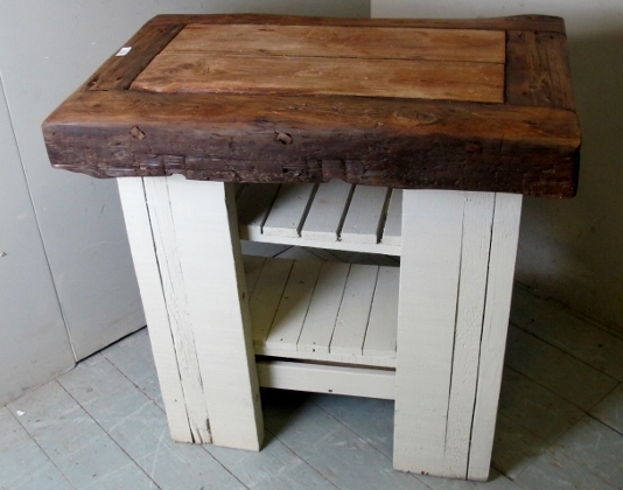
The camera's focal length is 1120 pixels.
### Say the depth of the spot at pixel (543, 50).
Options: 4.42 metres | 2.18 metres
2.18 metres

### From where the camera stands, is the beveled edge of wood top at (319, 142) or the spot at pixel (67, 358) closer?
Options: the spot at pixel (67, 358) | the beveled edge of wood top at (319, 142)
the beveled edge of wood top at (319, 142)

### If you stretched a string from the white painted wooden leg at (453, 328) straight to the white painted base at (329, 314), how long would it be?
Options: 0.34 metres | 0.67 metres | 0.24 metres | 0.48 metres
0.34 metres

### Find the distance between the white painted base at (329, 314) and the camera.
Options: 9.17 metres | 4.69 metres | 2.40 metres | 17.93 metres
2.40 metres

